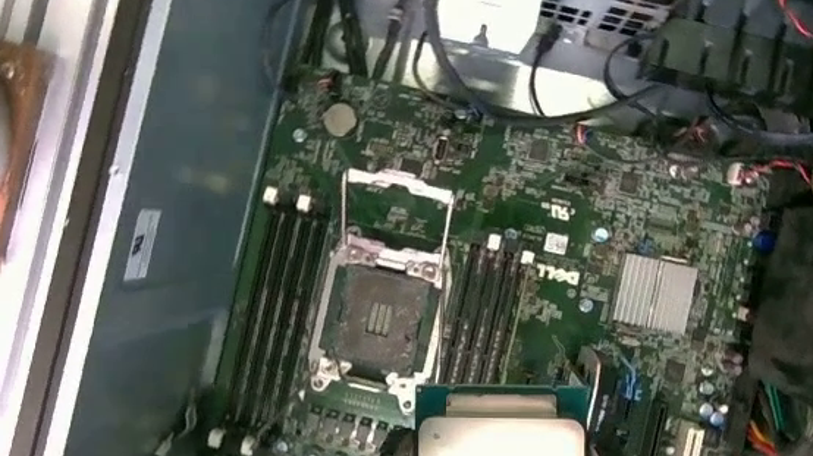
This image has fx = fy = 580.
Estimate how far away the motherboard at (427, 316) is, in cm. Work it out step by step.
Real size ≈ 31.3 cm
Endpoints: (239, 279), (741, 379)
Apparent size = √((741 - 239)² + (379 - 279)²) = 512 px
Depth = focal length · real size / apparent size = 580 · 31.3 / 512 = 35.5 cm
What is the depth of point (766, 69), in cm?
28.3
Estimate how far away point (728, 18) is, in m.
0.28
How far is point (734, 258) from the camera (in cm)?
35.5
